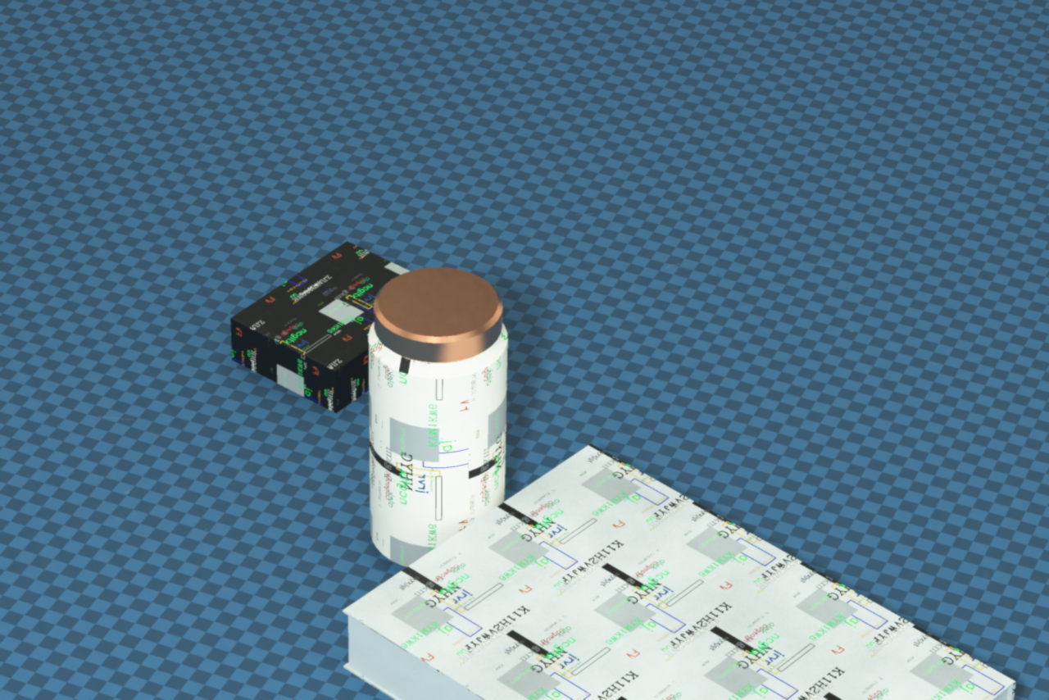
Query: Give the 3D distance separating the spot at x=833, y=627 and the box at x=316, y=327.
A) 5 feet
B) 2 feet
C) 9 feet
D) 1 foot
Result: D) 1 foot
Query: depth from camera for the spot at x=379, y=325
A) 4 feet
B) 5 feet
C) 2 feet
D) 3 feet
Result: B) 5 feet
Query: How far away does the jar at x=435, y=409 sit from the point where this was shot?
A) 11 feet
B) 5 feet
Result: B) 5 feet
